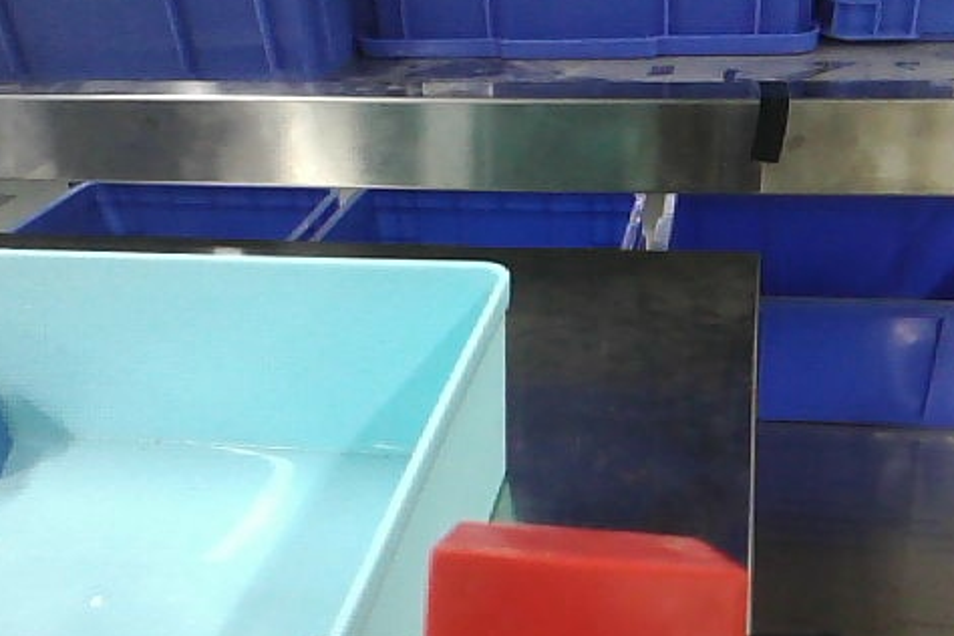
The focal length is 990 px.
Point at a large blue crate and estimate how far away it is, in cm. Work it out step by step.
Pixel: (425, 21)
Opposite edges: (377, 22), (814, 22)
Apparent size = 814 - 377 = 437 px
Real size ~ 32.1 cm
Depth = focal length * real size / apparent size = 990 * 32.1 / 437 = 72.7 cm
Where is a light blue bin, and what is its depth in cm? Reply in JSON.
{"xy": [254, 437], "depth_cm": 48.2}
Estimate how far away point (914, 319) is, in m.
1.053
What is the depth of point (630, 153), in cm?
59.8
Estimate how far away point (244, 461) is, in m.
0.474
